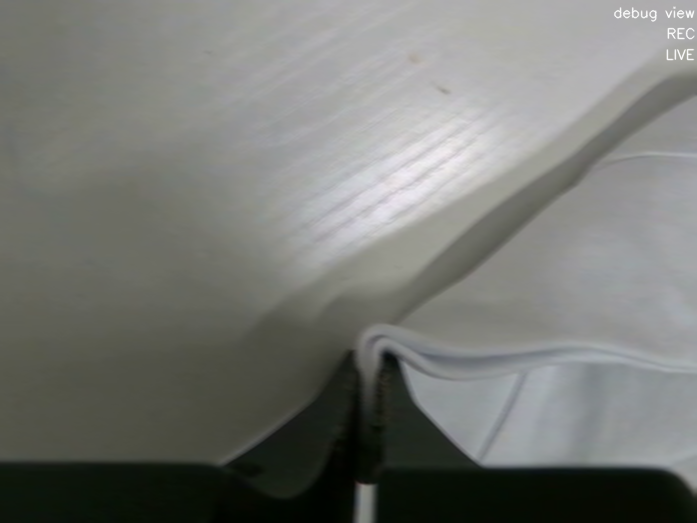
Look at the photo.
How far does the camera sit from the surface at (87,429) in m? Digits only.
0.116
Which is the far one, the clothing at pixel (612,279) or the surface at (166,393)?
clothing at pixel (612,279)
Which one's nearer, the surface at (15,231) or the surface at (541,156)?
surface at (15,231)
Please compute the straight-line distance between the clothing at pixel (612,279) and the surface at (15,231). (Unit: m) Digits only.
0.151
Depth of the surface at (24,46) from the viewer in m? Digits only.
0.097
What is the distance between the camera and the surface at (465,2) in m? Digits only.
0.144
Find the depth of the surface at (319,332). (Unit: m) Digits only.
0.143
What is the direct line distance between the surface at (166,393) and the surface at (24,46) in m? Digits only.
0.070
